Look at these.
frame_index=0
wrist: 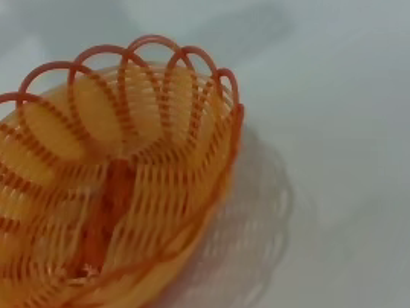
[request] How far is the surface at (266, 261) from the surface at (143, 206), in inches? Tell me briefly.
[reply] It's about 2.8 inches.
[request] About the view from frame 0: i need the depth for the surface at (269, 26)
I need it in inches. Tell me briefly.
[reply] It's 22.4 inches away.
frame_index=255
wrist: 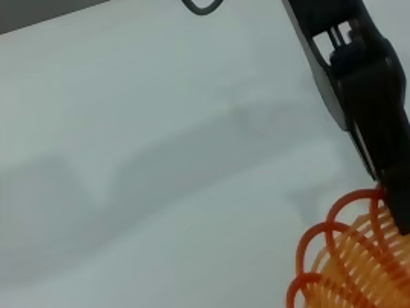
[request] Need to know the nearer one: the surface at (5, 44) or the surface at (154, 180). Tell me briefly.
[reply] The surface at (154, 180) is nearer.
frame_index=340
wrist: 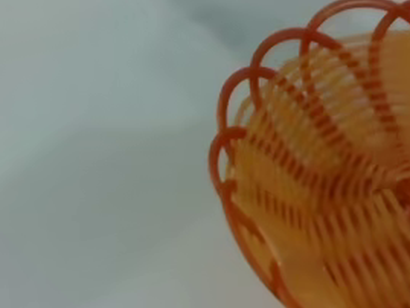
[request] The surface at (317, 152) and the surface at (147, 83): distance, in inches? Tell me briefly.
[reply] roughly 4.6 inches
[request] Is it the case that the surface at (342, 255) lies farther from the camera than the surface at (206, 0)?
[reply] Nope
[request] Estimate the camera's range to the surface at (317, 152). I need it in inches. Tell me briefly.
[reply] Close to 12.5 inches.
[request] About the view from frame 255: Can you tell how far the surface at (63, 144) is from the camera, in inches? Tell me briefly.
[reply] Looks like 22.8 inches.
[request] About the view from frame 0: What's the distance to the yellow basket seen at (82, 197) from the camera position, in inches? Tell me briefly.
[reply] Estimated at 18.0 inches.
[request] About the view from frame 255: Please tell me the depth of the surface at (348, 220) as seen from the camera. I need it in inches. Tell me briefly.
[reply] That's 18.2 inches.
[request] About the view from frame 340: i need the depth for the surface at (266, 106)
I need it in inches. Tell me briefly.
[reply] It's 11.9 inches away.
